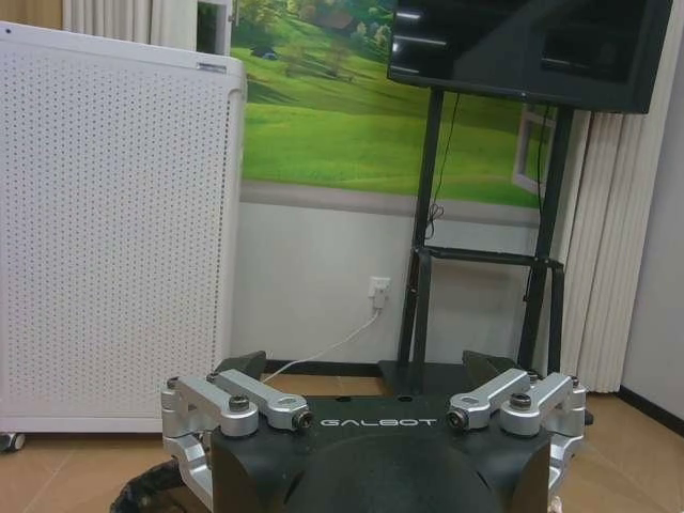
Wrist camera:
nearer the camera? the surface at (259, 196) or the surface at (90, 338)
Use a full sentence.
Between the surface at (259, 196) and the surface at (90, 338), the one that comes first in depth is the surface at (90, 338).
How do the surface at (55, 44) and the surface at (409, 57) compare, which is closer to the camera? Use a full sentence.
When the surface at (55, 44) and the surface at (409, 57) are compared by distance to the camera, the closer is the surface at (55, 44).
How far do you reckon the surface at (259, 196) is from the surface at (137, 465)? Give it in m. Use a full sentence.
The direct distance between the surface at (259, 196) and the surface at (137, 465) works out to 0.97 m.
Quick sanity check: the surface at (137, 465) more than 3 m out from the camera? Write 1 for yes and 0 for no.
0
